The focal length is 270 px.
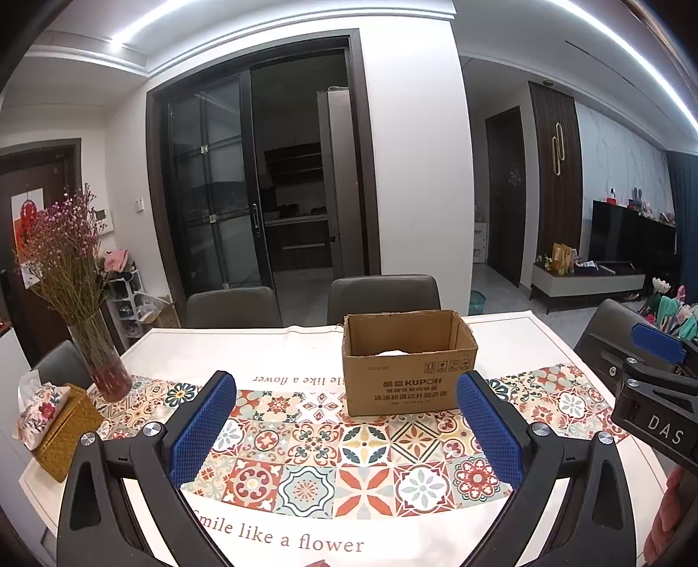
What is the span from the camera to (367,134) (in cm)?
130.0

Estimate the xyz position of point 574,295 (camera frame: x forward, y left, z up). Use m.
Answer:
(1.964, -2.296, 0.008)

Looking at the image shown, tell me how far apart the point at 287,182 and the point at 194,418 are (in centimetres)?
390.7

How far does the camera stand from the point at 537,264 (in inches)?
86.43

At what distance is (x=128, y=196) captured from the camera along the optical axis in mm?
1449

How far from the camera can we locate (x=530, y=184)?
83.97 inches

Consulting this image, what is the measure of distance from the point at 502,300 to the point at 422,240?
151.1 cm

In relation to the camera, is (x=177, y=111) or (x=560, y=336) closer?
(x=177, y=111)

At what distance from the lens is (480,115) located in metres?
2.720

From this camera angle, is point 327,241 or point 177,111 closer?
point 177,111

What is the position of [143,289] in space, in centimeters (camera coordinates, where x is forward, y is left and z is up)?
(171.1, 163.2, 5.9)

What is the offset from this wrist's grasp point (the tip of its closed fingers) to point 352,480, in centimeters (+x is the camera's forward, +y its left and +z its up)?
(22.3, -1.1, -25.8)

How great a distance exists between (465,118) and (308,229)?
2561 mm

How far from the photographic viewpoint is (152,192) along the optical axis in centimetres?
144.7

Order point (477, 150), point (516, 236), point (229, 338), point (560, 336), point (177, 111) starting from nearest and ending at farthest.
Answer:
point (229, 338), point (177, 111), point (560, 336), point (516, 236), point (477, 150)

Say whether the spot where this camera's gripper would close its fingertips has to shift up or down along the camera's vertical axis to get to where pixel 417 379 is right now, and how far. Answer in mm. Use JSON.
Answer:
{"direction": "down", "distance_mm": 107}

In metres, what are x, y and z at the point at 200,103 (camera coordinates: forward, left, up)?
(1.292, 1.008, 1.338)

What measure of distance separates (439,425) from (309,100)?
3.705 m

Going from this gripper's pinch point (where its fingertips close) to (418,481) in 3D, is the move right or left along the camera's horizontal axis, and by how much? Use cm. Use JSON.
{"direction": "right", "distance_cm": 11.4}

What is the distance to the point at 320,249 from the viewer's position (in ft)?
11.586

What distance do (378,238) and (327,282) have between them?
1768 mm

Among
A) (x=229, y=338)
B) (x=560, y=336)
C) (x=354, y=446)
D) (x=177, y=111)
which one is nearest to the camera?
(x=354, y=446)

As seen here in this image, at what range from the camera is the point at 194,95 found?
1260 mm

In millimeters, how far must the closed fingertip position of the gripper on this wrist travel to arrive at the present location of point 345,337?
353

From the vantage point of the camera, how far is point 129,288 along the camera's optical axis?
5.084 ft

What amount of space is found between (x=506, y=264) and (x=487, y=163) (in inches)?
57.26

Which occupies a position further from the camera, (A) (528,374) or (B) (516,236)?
(B) (516,236)
